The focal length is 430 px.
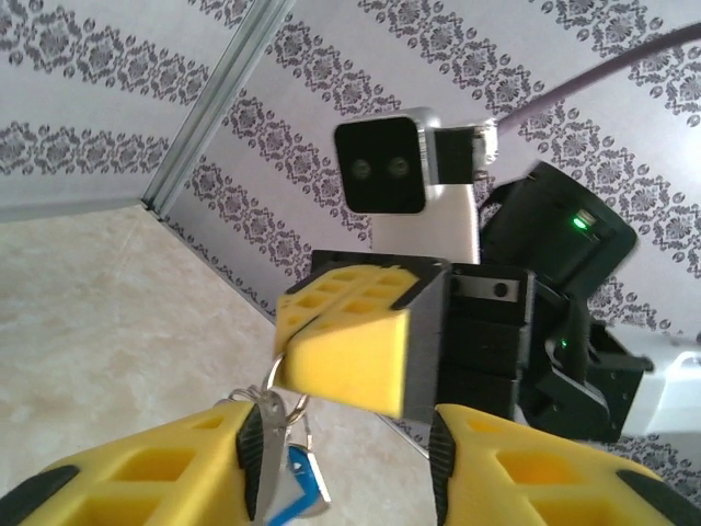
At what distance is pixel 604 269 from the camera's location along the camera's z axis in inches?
9.23

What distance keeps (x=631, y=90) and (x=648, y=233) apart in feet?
0.64

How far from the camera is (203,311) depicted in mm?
587

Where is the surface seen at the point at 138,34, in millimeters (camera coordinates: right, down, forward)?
(-246, -278, 512)

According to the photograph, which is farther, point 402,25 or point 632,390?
point 402,25

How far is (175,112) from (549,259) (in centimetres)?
62.3

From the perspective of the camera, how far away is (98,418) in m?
0.38

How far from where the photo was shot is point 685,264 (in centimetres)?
58.6

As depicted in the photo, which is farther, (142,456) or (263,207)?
(263,207)

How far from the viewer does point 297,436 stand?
51.8 centimetres

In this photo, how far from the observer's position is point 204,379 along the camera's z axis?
49.4cm

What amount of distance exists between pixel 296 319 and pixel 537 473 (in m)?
0.08

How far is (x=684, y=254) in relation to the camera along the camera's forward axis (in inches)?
22.97

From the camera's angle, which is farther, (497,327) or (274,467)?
(497,327)

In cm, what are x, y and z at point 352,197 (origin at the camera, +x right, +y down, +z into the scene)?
(0.4, -3.1, 19.6)

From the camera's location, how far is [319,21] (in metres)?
0.64

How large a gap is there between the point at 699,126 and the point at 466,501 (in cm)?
68.3
